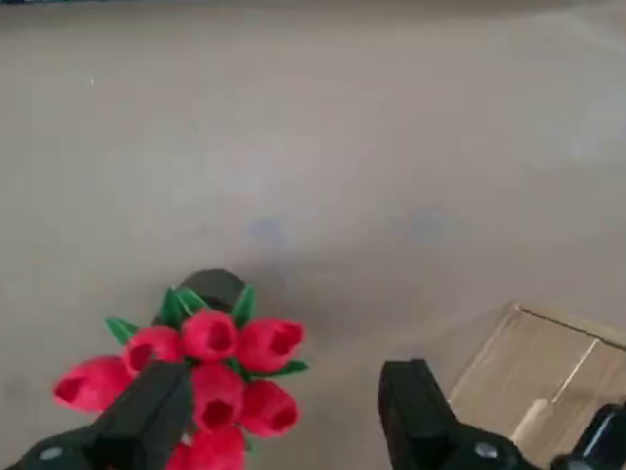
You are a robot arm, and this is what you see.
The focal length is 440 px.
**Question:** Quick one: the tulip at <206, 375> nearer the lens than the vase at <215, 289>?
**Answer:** yes

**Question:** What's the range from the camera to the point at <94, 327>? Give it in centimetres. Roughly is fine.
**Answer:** about 56 cm

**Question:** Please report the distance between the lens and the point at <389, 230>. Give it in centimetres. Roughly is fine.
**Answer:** about 61 cm

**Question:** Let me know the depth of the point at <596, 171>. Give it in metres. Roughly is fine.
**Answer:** about 0.65 m

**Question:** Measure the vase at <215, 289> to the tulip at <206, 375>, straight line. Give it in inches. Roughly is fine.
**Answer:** about 8 in

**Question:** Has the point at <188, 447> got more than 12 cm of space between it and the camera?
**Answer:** yes

